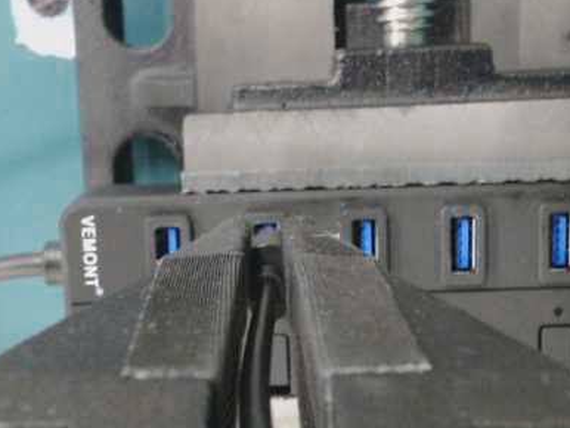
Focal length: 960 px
The photo places the fixed hub @ column 505, row 291 at a depth of twenty-one centimetres.
The camera sees the spot at pixel column 9, row 192 at a depth of twenty-six centimetres.
Depth-wise, of the spot at pixel column 232, row 155 and the spot at pixel column 99, row 18, the nearer is the spot at pixel column 232, row 155.
In camera coordinates, the spot at pixel column 290, row 416 has a depth of twenty-one centimetres.
A straight line from the spot at pixel column 290, row 416 to the spot at pixel column 9, row 192 would be ten centimetres long.
The distance between the camera and the spot at pixel column 381, row 83 comes out to twenty-one centimetres.
The Euclidean distance from the fixed hub @ column 505, row 291 to the spot at pixel column 99, row 18 measures twelve centimetres.
The depth of the spot at pixel column 161, row 11 is twenty-five centimetres.
